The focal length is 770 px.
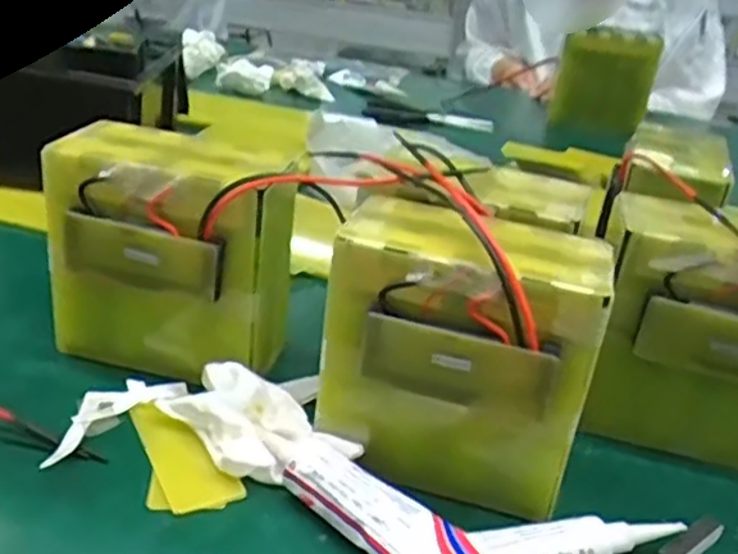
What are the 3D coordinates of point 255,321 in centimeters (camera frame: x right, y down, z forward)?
(-7.0, 2.7, 47.2)

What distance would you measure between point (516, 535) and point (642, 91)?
783 millimetres

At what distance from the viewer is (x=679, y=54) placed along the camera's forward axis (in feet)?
4.040

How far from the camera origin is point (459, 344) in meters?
0.373

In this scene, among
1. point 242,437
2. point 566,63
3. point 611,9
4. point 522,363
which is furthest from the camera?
point 611,9

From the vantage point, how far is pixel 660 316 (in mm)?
441

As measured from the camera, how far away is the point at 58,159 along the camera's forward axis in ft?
1.461

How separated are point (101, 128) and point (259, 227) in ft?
0.431

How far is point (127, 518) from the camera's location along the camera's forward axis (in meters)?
0.392

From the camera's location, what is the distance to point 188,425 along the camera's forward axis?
44.5 cm

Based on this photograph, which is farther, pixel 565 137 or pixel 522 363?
pixel 565 137

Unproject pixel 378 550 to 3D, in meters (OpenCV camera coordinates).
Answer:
(0.005, 0.132, 0.369)

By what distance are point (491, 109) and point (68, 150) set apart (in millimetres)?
1022

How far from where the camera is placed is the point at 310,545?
1.274 ft

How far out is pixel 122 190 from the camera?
0.443 metres

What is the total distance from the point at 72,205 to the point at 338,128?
0.422 meters

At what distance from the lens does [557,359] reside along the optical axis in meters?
0.363

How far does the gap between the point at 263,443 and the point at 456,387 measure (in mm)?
117

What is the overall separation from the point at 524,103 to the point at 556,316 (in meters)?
0.976

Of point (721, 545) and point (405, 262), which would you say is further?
point (721, 545)

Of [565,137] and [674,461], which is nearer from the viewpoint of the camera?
[674,461]

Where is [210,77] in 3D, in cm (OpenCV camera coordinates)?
(-23.8, -30.0, 115.4)

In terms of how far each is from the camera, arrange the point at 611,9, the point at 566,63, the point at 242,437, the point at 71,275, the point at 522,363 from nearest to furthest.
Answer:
the point at 522,363 < the point at 242,437 < the point at 71,275 < the point at 566,63 < the point at 611,9
